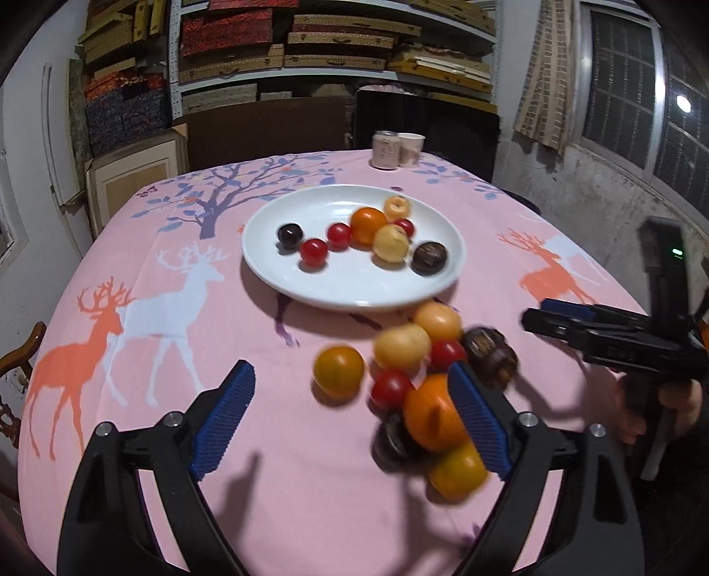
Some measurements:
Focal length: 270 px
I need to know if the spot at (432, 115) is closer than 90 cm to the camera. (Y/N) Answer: N
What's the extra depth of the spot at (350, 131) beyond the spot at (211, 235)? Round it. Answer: around 95 cm
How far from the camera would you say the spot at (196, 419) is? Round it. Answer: around 7 cm
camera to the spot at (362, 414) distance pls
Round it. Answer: around 18 cm
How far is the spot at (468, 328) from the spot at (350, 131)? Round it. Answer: around 140 cm
